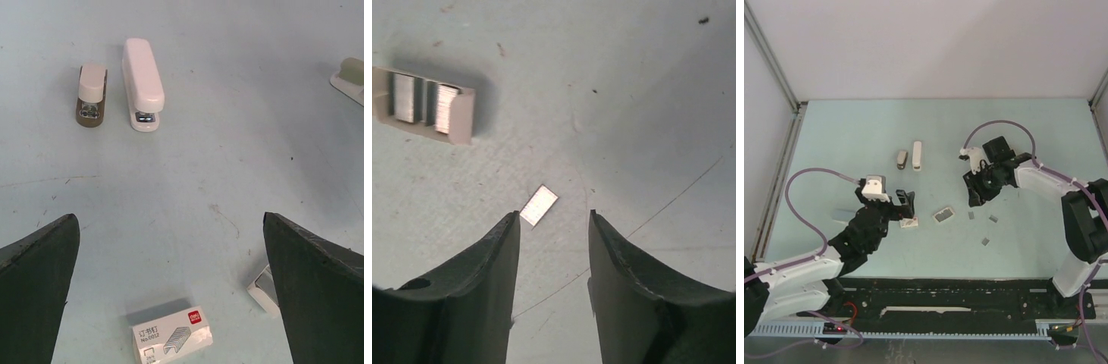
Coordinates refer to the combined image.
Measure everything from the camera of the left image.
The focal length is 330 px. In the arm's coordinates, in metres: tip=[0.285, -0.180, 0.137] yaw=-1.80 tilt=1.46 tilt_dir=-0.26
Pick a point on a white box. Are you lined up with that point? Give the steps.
White box: pixel (170, 334)
Going straight down, the gripper lands at: (132, 292)
Gap right in the image: about 0.027 m
Gap up in the image: about -0.032 m
Image right, in the arm's axes = (cos(yaw), sin(yaw)) = (cos(-1.80), sin(-1.80)) = (-0.227, -0.974)
Image up, in the arm's axes = (-sin(yaw), cos(yaw)) = (0.974, -0.227)
Move = gap right * image right + gap up * image up = 0.027 * (-0.227, -0.974) + (-0.032) * (0.974, -0.227) = (-0.037, -0.019) m
Target = tip + move = (0.285, -0.180) + (-0.037, -0.019) = (0.248, -0.199) m
Length of the move = sqrt((-0.037)^2 + (-0.019)^2) = 0.042 m
Lined up (within 0.02 m)? 0.042 >= 0.02, so no
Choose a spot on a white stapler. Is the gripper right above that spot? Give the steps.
White stapler: pixel (141, 84)
Going straight down, the gripper lands at: (132, 292)
Gap right in the image: about -0.009 m (measured parallel to the ground, though from here the point appears right of the landing spot)
Gap up in the image: about 0.181 m
Image right, in the arm's axes = (cos(yaw), sin(yaw)) = (cos(-1.80), sin(-1.80)) = (-0.227, -0.974)
Image up, in the arm's axes = (-sin(yaw), cos(yaw)) = (0.974, -0.227)
Move = gap right * image right + gap up * image up = -0.009 * (-0.227, -0.974) + 0.181 * (0.974, -0.227) = (0.178, -0.032) m
Target = tip + move = (0.285, -0.180) + (0.178, -0.032) = (0.463, -0.212) m
Length of the move = sqrt(0.178^2 + (-0.032)^2) = 0.181 m
Lined up (within 0.02 m)? 0.181 >= 0.02, so no
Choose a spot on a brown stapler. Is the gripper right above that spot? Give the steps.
Brown stapler: pixel (93, 95)
Going straight down, the gripper lands at: (132, 292)
Gap right in the image: about -0.052 m
Gap up in the image: about 0.162 m
Image right, in the arm's axes = (cos(yaw), sin(yaw)) = (cos(-1.80), sin(-1.80)) = (-0.227, -0.974)
Image up, in the arm's axes = (-sin(yaw), cos(yaw)) = (0.974, -0.227)
Move = gap right * image right + gap up * image up = -0.052 * (-0.227, -0.974) + 0.162 * (0.974, -0.227) = (0.170, 0.014) m
Target = tip + move = (0.285, -0.180) + (0.170, 0.014) = (0.455, -0.166) m
Length of the move = sqrt(0.170^2 + 0.014^2) = 0.171 m
Lined up (within 0.02 m)? 0.171 >= 0.02, so no
